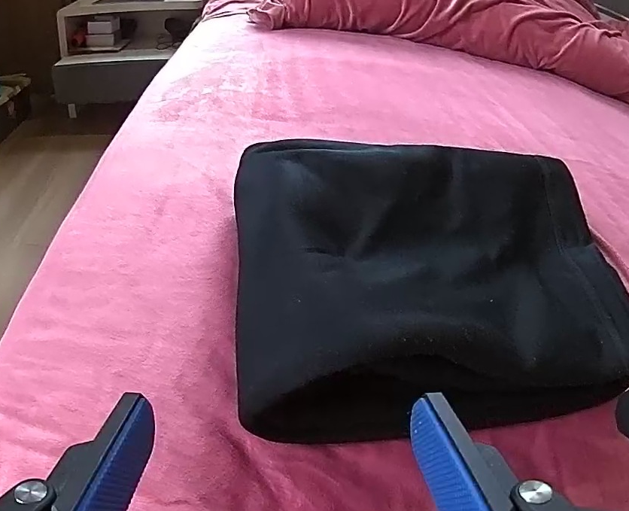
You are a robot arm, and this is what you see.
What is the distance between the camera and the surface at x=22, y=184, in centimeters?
118.7 centimeters
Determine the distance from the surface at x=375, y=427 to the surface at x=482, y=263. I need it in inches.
5.2 inches
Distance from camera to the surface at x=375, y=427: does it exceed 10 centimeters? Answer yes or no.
yes
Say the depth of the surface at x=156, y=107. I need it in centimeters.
57.9 centimeters
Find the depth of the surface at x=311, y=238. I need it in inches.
11.1 inches
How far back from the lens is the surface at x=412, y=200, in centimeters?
32.1 centimeters
